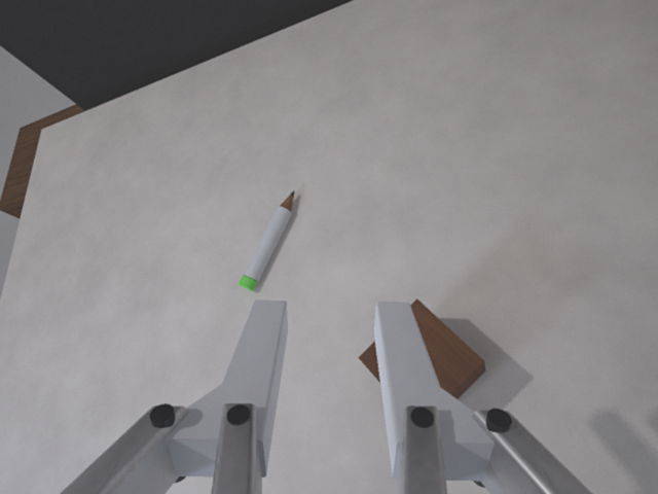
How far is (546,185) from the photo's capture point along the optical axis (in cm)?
32.2

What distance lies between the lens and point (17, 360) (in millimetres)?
448

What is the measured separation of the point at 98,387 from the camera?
15.67 inches

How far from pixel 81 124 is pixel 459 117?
503 millimetres

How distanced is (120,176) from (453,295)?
412mm

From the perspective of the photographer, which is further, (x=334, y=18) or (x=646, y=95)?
(x=334, y=18)

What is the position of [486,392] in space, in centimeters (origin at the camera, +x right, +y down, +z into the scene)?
(10.7, 9.9, 28.3)

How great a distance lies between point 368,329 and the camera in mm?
328

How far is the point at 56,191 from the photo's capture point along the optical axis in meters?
0.54

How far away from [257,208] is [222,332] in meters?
0.12

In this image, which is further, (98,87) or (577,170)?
(98,87)

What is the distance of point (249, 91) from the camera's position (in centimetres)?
48.0

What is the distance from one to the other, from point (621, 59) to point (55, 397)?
59.5cm

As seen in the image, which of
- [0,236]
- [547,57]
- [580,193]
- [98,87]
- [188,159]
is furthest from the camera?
[0,236]

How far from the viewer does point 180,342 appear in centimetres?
38.5

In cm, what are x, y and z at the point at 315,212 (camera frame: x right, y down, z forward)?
(-1.3, -3.2, 38.6)

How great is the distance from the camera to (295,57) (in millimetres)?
475
